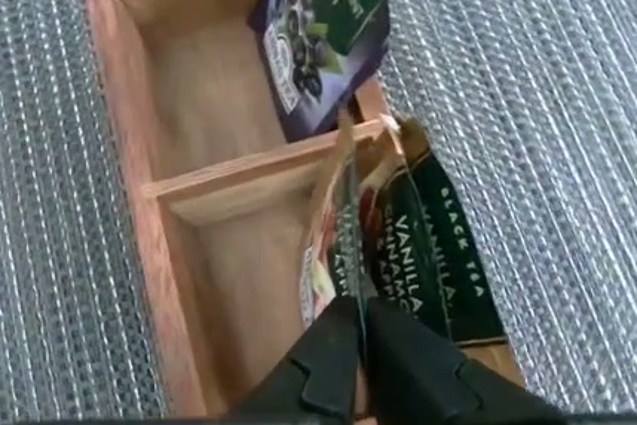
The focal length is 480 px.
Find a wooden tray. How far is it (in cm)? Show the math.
Pixel: (217, 179)
Opposite edges: (129, 194), (325, 155)
Apparent size = √((325 - 129)² + (194 - 155)²) = 200 px
True size ≈ 5.6 cm
Distance = focal length · true size / apparent size = 480 · 5.6 / 200 = 13.4 cm
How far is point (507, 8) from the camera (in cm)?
19.9
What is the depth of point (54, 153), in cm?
19.0
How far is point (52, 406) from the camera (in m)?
0.17
